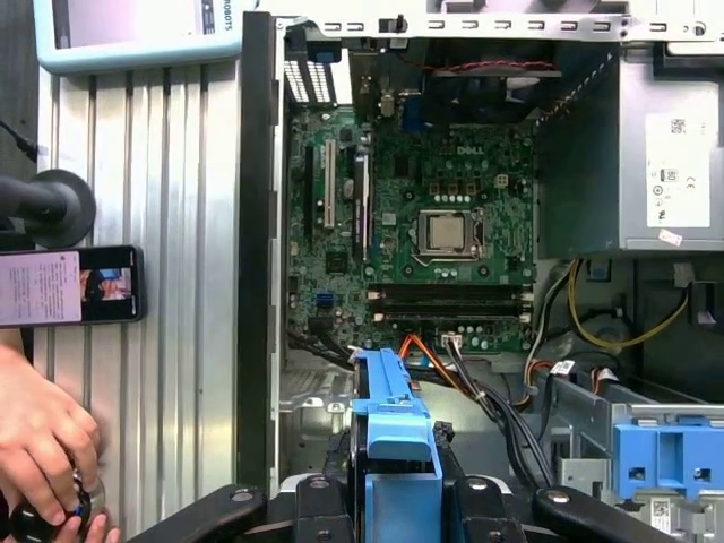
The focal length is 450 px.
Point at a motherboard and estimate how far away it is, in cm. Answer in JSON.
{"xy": [411, 221], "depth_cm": 44.6}
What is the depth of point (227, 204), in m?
0.466
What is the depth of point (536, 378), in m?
0.417
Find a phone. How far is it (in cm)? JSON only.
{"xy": [92, 285], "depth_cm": 45.4}
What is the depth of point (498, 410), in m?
0.386
